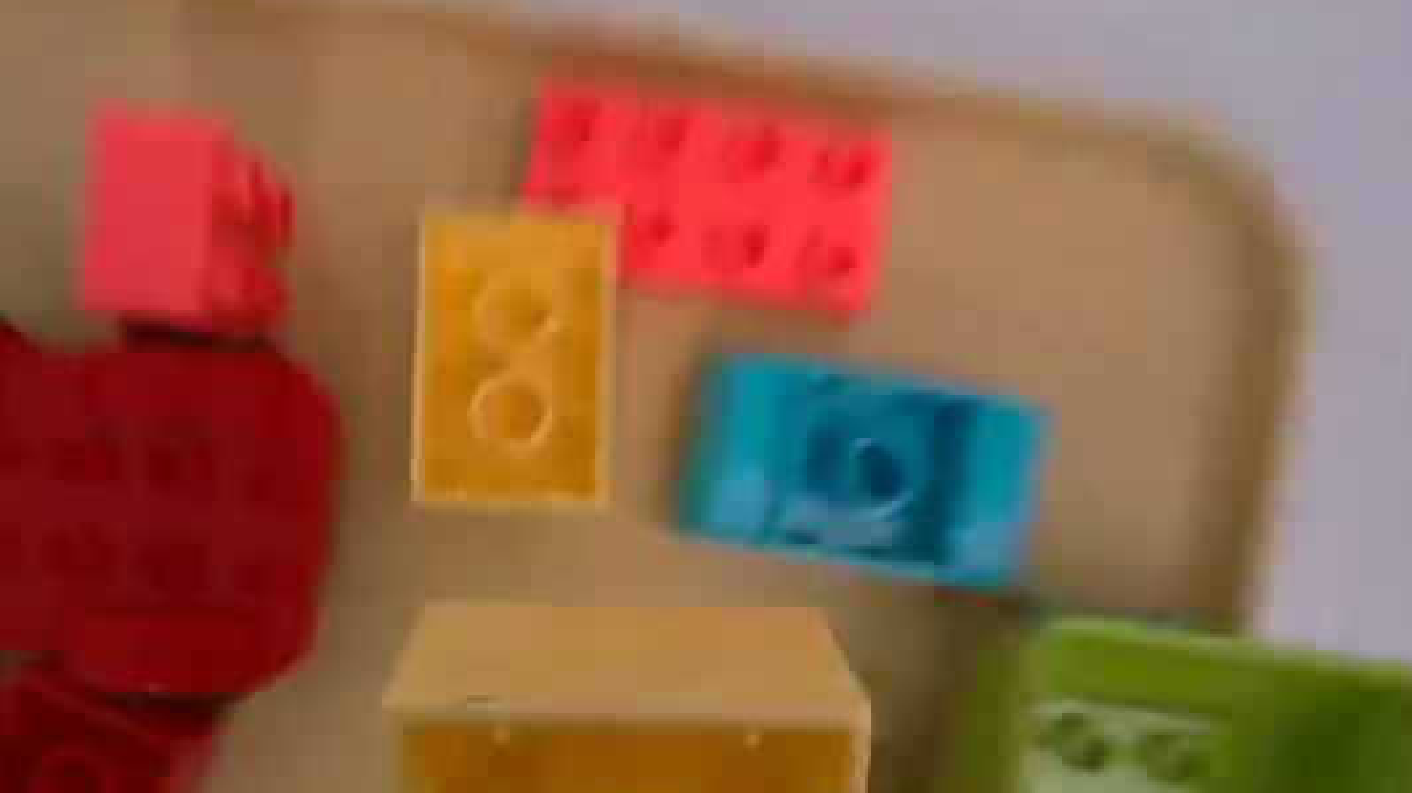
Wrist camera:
The two-stud brick near 516,364 is approximately 3.2 cm in width.
The long brick near 715,192 is approximately 3.5 cm in width.
The two-stud brick near 516,364 and the long brick near 715,192 are 4.9 cm apart.
The overall length of the two-stud brick near 516,364 works out to 4.9 cm.
Measured along its longest side, the long brick near 715,192 is about 6.5 cm.
Between the two-stud brick near 516,364 and the large block near 627,674, the lens is nearest to the large block.
